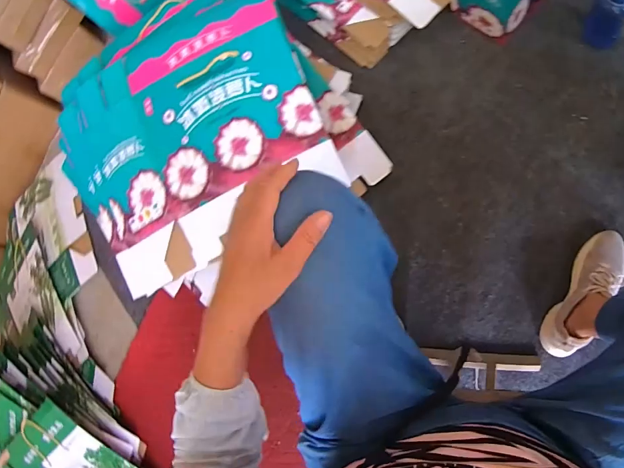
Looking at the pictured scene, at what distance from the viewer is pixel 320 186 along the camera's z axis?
38.6 cm

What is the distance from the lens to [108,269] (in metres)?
1.032

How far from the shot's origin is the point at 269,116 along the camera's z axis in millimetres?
718

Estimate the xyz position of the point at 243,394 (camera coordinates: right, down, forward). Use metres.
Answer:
(-0.070, 0.143, 0.352)

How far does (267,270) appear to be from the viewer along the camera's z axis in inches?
13.28

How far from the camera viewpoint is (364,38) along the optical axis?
784 millimetres

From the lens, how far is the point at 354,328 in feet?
1.229

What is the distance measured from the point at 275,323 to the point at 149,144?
1.629 feet

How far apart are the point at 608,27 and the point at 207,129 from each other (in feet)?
2.650

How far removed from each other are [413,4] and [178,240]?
25.51 inches

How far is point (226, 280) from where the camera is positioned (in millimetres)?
348

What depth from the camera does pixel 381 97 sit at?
83.2 centimetres

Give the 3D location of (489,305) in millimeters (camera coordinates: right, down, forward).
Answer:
(316, 138, 696)

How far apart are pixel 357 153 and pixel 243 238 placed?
1.467ft

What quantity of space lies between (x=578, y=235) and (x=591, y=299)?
0.154 m

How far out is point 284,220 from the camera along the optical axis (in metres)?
0.363

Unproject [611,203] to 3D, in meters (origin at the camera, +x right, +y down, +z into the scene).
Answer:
(0.558, -0.048, 0.624)
